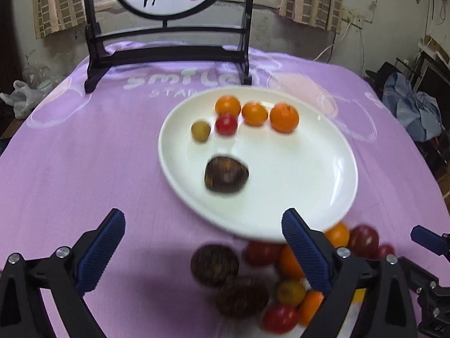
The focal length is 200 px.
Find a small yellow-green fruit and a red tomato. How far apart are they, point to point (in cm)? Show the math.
Small yellow-green fruit: pixel (201, 131), depth: about 25.1 cm
Red tomato: pixel (227, 124), depth: about 25.8 cm
Offset in the image plane: about 3.6 cm
Depth offset = 25.8 - 25.1 = 0.7 cm
Distance = sqrt(offset in the image plane^2 + depth offset^2) = sqrt(3.6^2 + 0.7^2) = 3.7 cm
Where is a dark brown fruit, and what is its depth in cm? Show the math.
Position in the image: (227, 174)
Edge pixels: (204, 174), (248, 176)
Span in the image = sqrt((248 - 204)^2 + (176 - 174)^2) = 44 px
Physical span: about 4.7 cm
Depth = focal length * physical span / span in the image = 200 * 4.7 / 44 = 21.4 cm
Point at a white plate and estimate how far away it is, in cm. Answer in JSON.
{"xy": [303, 170], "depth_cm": 23.3}
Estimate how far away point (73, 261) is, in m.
0.061
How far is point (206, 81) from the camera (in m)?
0.375
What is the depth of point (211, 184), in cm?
19.7
